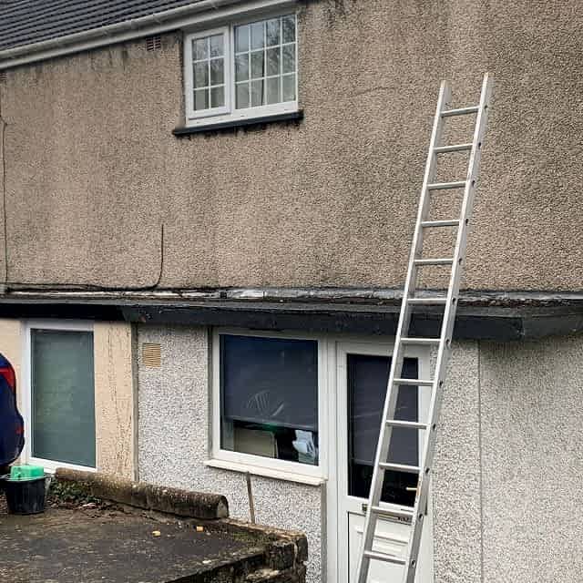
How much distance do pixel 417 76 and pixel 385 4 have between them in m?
0.79

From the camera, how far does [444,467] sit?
7.23 m

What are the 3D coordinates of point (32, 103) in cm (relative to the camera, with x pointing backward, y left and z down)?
(-1124, 319, -232)

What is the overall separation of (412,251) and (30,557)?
3955 millimetres

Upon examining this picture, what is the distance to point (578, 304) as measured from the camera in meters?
7.16

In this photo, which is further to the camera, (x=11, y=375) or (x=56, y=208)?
(x=56, y=208)

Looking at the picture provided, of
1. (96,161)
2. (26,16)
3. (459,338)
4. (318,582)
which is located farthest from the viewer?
(26,16)

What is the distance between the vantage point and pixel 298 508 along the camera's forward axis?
27.4 ft

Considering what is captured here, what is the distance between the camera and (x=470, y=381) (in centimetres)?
708

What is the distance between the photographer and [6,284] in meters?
11.6

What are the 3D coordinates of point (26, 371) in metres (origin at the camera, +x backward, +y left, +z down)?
(-10.90, 3.16, 0.95)

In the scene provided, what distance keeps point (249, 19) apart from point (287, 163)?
63.7 inches

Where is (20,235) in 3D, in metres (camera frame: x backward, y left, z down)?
(-11.44, 3.40, -0.70)

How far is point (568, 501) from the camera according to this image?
7.47 metres

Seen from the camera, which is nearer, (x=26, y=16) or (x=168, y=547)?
(x=168, y=547)

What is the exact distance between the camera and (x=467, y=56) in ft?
25.9

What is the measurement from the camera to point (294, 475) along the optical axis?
843 centimetres

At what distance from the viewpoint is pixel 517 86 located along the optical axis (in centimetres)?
764

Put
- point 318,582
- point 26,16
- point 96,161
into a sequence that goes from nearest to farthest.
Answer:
point 318,582 < point 96,161 < point 26,16

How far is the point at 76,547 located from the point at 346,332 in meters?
2.92

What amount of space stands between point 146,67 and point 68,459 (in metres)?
4.54

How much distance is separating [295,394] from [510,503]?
240cm

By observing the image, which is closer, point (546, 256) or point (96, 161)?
point (546, 256)
